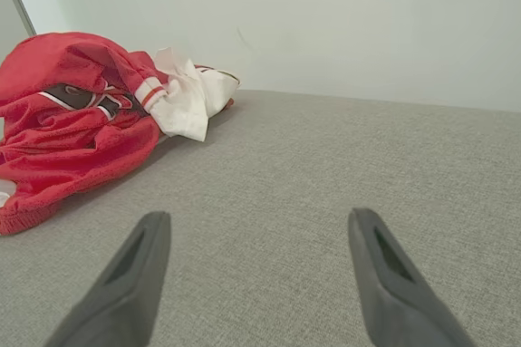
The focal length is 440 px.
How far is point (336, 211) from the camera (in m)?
0.263
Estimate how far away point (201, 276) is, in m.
0.246
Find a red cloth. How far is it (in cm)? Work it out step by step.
Location: (79, 139)
Edge pixels: (28, 227), (101, 37)
Apparent span = √((101 - 28)² + (227 - 37)²) = 204 px
True span ≈ 16.2 cm
Distance from the camera = focal length × true span / apparent span = 440 × 16.2 / 204 = 34.9 cm
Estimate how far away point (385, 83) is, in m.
0.594
